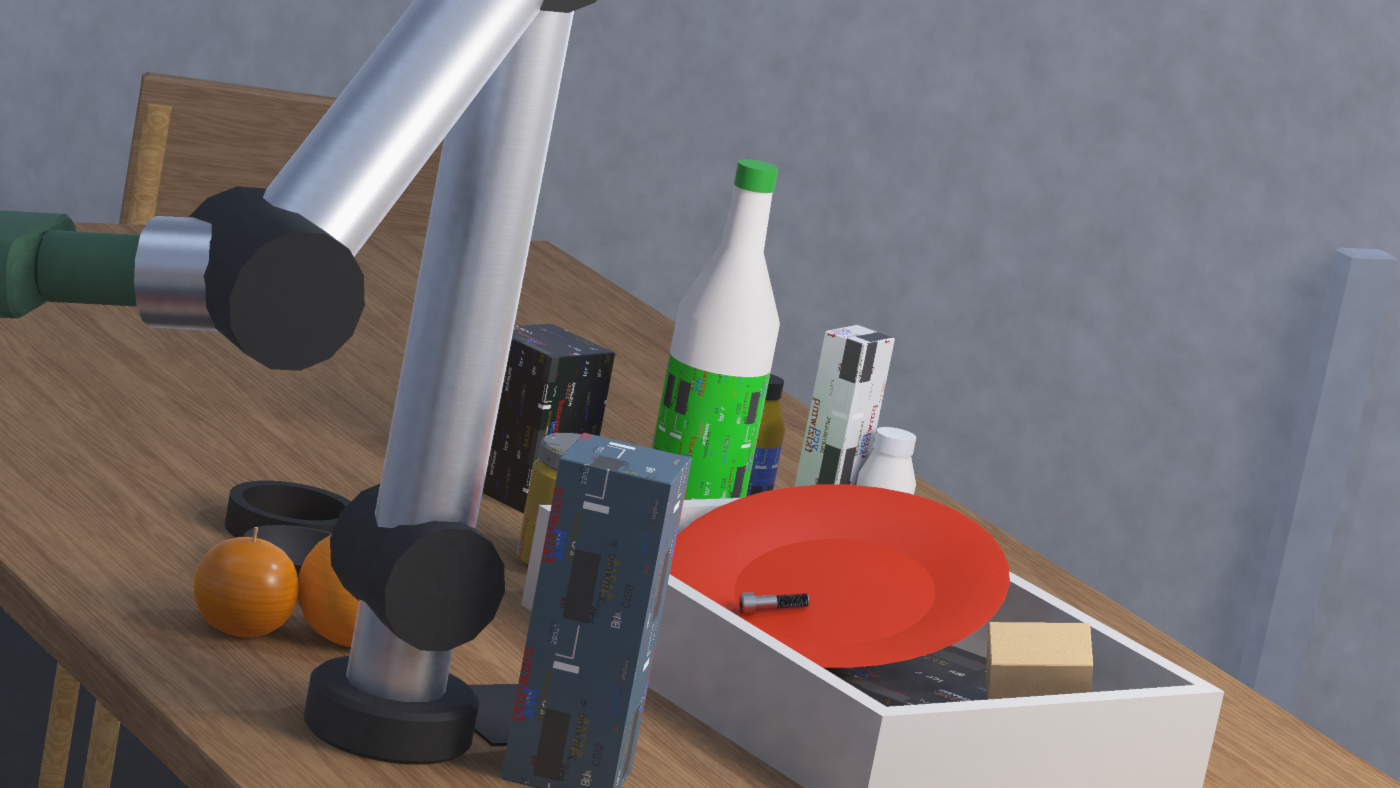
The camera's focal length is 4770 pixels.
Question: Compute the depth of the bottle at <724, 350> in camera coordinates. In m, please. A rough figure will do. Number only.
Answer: 3.5

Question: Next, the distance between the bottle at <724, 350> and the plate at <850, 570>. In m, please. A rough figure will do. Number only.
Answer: 0.2

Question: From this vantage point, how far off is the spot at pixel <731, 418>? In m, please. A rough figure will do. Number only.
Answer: 3.5

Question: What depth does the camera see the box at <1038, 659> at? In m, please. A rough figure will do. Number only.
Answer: 3.2

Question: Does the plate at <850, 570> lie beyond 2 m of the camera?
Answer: Yes.

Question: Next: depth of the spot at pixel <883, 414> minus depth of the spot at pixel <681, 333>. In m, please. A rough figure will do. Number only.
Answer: 3.0

